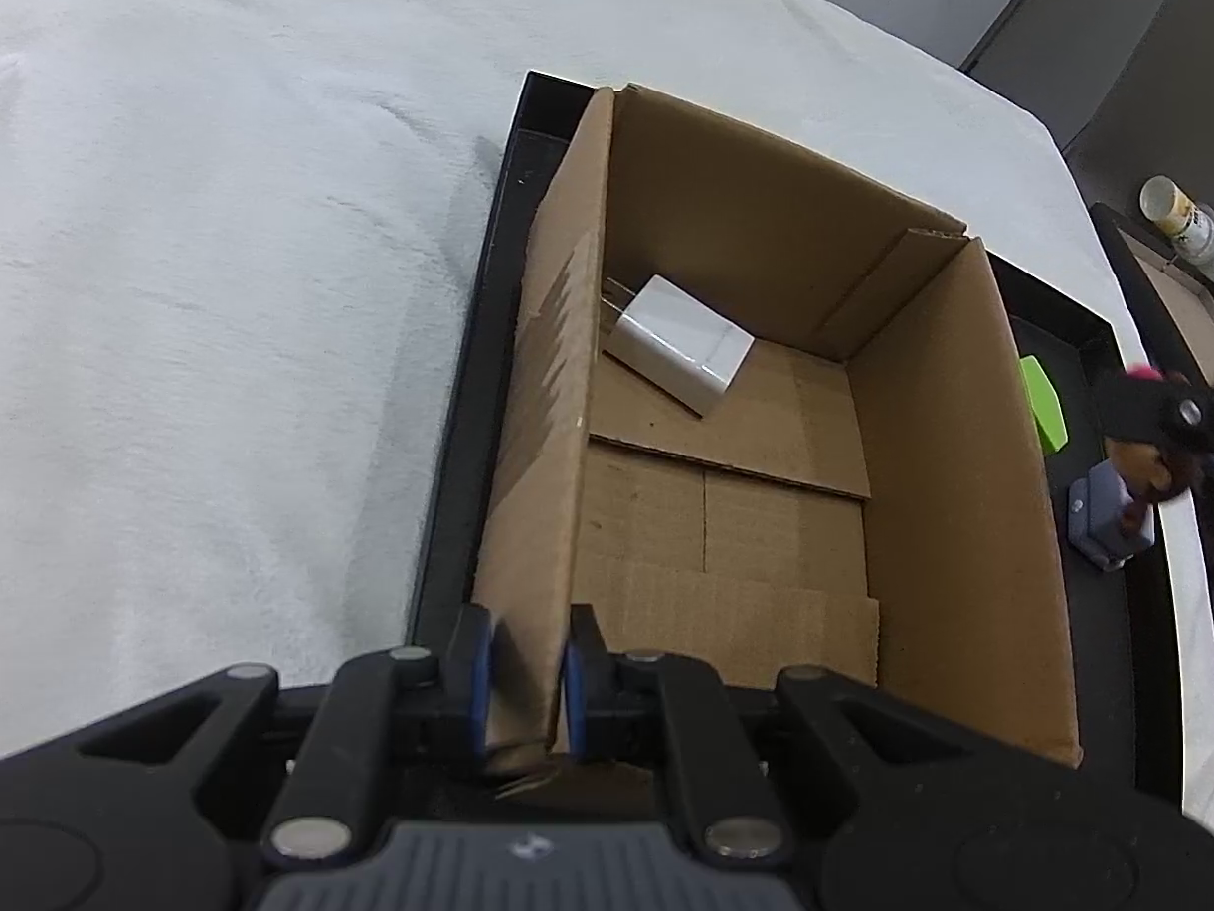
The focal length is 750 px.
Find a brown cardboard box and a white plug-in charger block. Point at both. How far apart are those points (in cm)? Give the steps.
Brown cardboard box: pixel (855, 515), depth ~ 27.8 cm
White plug-in charger block: pixel (667, 335), depth ~ 26.3 cm
Gap in the image plane ~ 10.6 cm
Depth gap = 27.8 - 26.3 = 1.5 cm
Total distance = sqrt(gap in the image plane**2 + depth gap**2) = sqrt(10.6**2 + 1.5**2) = 10.7 cm
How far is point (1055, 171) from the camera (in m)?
0.556
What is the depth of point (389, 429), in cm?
25.3
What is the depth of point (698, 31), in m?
0.457
